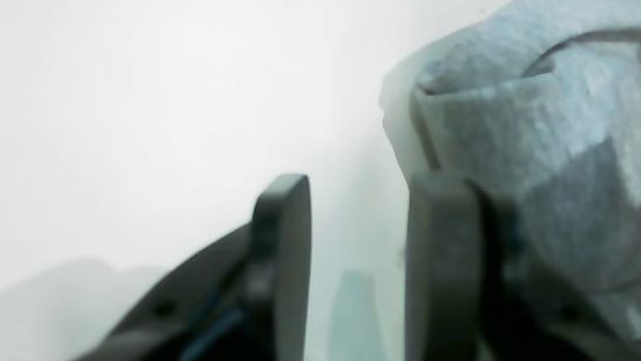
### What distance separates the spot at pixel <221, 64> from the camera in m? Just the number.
0.211

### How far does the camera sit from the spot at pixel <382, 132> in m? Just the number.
0.231

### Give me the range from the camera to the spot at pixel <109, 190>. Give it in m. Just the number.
0.197

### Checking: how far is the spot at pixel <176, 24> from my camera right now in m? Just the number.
0.206

